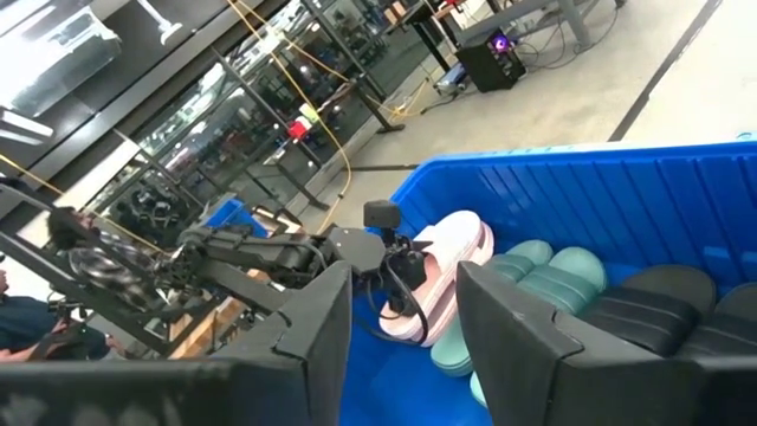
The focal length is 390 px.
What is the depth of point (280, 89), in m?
4.634
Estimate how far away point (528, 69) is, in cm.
338.0
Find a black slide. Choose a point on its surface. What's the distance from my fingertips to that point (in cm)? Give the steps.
Where the fingertips would meet: pixel (414, 275), depth ≈ 10.9 cm
Black slide: pixel (647, 311), depth ≈ 39.4 cm
Forward = object depth - fingertip depth = 39.4 - 10.9 = 28.5 cm
Right of the fingertips ≈ 27.0 cm
Down from the fingertips ≈ 8.7 cm
Total distance = √(forward² + right² + down²) = √(28.5² + 27.0² + 8.7²) = 40.2 cm
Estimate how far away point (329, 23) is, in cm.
472.4
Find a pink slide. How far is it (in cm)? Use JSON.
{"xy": [461, 237], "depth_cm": 62.0}
